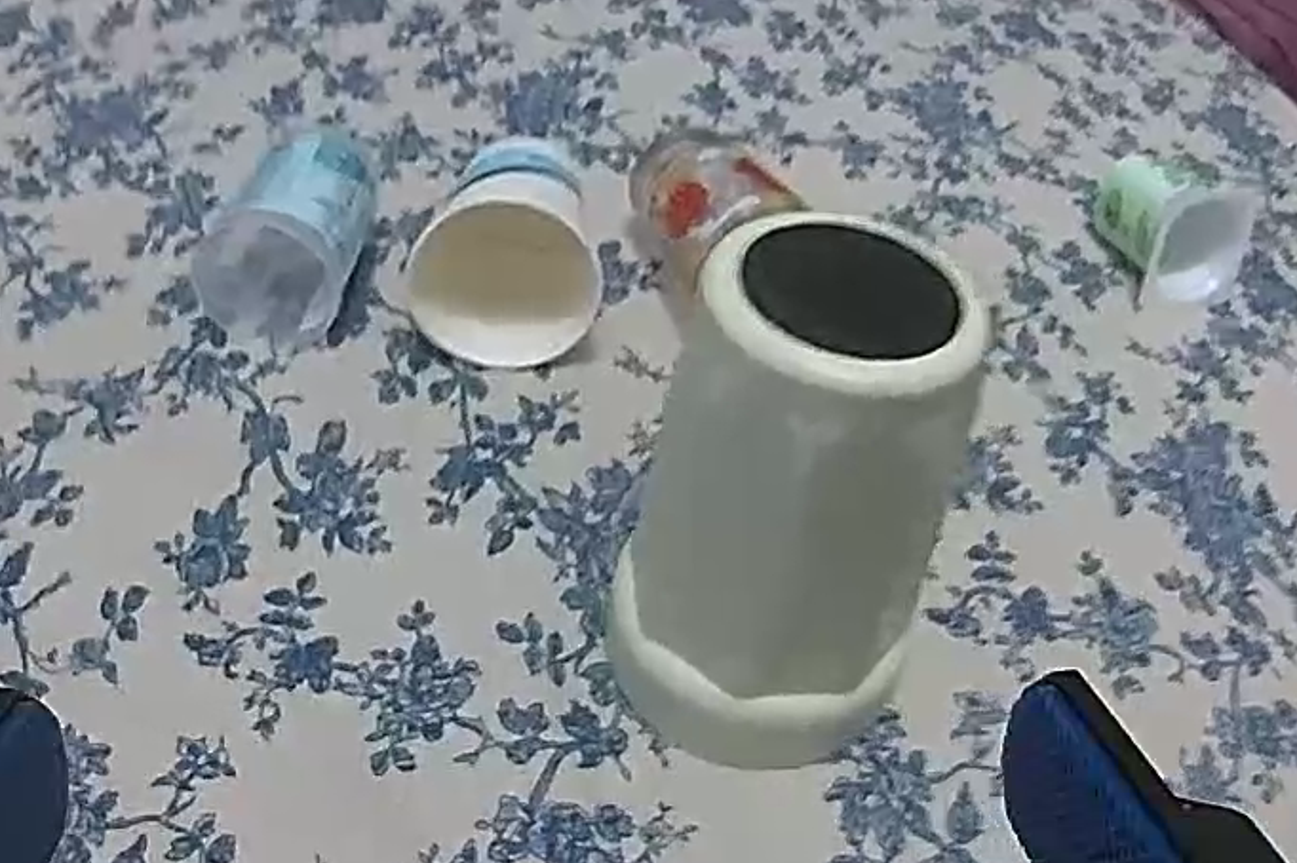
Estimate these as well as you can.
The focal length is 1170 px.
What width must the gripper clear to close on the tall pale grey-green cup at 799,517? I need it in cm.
7.5 centimetres
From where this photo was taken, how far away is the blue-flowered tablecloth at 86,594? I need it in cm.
34.6 centimetres
